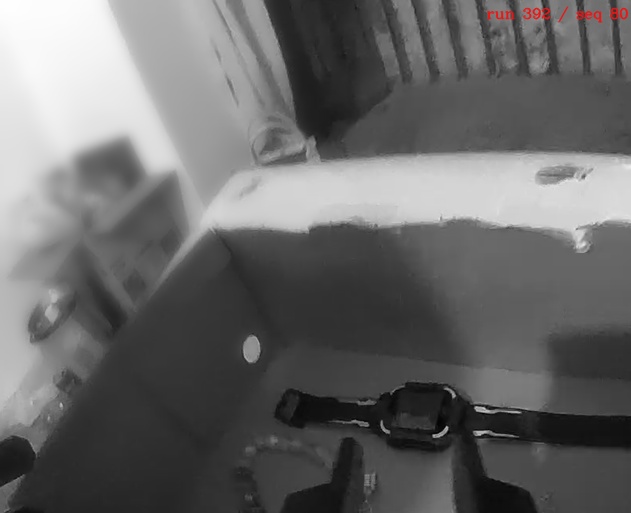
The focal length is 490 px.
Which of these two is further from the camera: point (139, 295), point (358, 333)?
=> point (139, 295)
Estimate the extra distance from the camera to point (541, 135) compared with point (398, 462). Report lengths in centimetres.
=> 124
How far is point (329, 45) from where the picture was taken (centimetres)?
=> 231
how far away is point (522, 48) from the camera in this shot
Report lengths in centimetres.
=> 189
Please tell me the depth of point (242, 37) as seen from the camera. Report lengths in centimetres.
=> 128
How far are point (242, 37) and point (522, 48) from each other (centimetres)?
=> 129
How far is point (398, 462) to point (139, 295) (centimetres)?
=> 125
